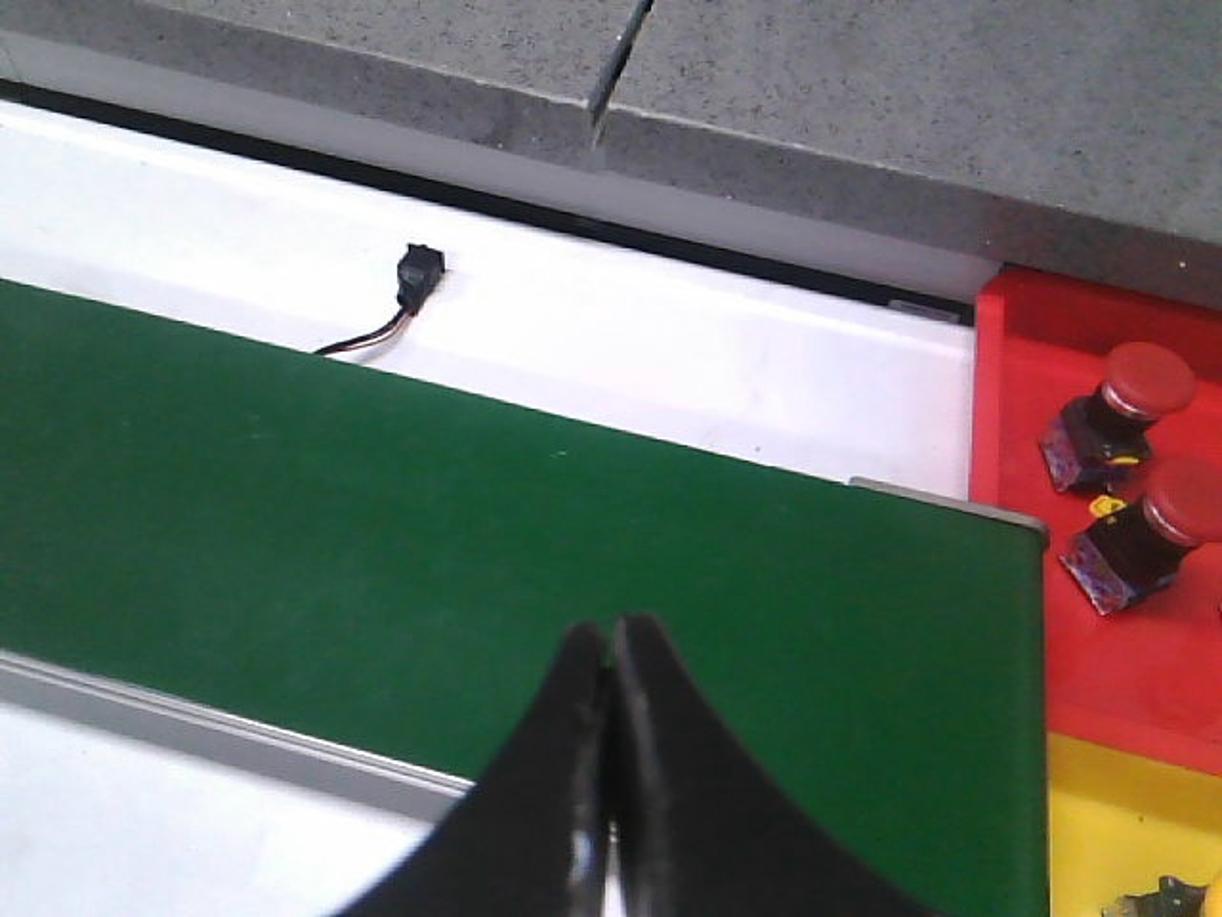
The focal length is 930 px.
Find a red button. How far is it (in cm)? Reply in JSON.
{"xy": [1148, 377], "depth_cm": 39.5}
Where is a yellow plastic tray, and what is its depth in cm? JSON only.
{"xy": [1135, 820], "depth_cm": 35.7}
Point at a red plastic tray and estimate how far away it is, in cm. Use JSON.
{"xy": [1135, 677], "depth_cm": 39.2}
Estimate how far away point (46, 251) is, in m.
0.508
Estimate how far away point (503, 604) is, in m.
0.329
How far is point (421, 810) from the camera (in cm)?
33.4
